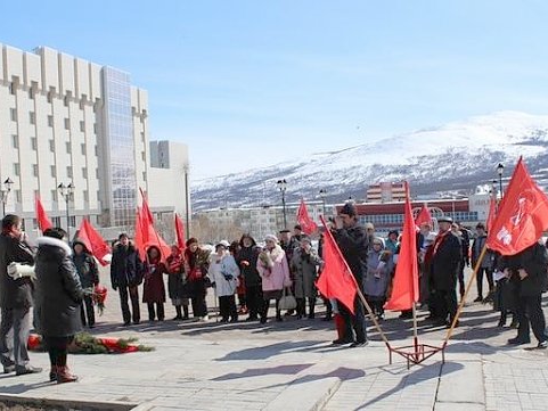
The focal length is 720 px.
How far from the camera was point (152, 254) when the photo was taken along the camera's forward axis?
47.8 feet

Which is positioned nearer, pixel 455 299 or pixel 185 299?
pixel 455 299

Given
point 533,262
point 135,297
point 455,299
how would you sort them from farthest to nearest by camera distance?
point 135,297
point 455,299
point 533,262

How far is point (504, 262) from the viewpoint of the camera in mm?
10113

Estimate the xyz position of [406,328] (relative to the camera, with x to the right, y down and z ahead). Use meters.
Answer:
(2.16, 2.01, 11.80)

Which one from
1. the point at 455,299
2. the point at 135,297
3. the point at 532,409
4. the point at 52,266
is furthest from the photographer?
the point at 135,297

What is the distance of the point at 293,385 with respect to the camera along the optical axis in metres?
7.02

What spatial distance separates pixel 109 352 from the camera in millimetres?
9879

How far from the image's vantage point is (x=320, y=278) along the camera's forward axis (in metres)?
9.32

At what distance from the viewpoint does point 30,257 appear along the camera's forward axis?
8.58 metres

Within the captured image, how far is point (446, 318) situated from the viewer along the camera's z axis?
12007 mm

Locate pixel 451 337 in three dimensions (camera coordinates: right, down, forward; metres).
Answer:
(2.63, 1.95, 10.68)

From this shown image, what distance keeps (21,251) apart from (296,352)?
3704mm

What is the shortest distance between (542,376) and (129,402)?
4151mm

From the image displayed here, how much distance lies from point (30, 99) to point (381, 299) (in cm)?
6525

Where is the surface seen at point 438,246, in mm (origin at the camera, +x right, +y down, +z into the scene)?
(2723, 681, 11992)

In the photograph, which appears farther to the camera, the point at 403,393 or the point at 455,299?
the point at 455,299

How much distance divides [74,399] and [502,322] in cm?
734

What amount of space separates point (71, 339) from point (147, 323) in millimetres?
6088

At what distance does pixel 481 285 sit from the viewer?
15.5 m

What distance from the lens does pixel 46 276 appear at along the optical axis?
25.0 ft

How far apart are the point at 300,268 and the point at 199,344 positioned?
3.46 meters
